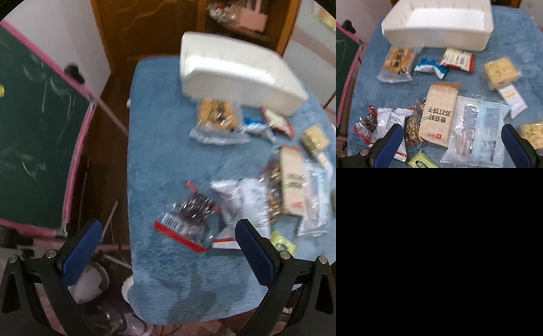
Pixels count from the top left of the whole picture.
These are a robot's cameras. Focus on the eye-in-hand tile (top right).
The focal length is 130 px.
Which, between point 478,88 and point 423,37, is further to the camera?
point 423,37

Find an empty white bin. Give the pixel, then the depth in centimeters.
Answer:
[435, 35], 31.9 centimeters

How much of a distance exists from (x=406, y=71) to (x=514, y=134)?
0.27 m

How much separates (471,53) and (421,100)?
188 mm

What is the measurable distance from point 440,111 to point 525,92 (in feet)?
0.73

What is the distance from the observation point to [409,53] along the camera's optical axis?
13.06 inches

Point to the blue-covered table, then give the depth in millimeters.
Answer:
(537, 44), 340 millimeters

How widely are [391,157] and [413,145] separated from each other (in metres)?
0.19

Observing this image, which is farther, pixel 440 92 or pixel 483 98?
pixel 483 98

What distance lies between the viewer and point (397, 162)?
0.25 meters

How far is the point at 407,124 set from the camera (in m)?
0.26

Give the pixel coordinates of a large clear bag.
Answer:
(477, 129)

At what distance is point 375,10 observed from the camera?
1103 mm

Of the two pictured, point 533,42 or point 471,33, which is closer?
point 471,33

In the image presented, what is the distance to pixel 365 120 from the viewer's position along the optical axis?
288mm

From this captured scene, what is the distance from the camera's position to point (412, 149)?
26.0cm

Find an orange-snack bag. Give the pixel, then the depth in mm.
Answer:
[397, 61], 327 mm

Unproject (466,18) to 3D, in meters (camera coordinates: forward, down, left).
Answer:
(0.423, -0.240, -0.091)

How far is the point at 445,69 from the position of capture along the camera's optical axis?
0.32m

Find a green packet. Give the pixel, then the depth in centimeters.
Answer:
[425,164], 22.9 centimeters

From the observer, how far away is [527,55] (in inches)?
12.80

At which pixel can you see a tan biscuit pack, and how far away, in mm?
(439, 112), 246 mm

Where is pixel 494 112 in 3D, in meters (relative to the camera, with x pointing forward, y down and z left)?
(0.234, 0.057, -0.108)
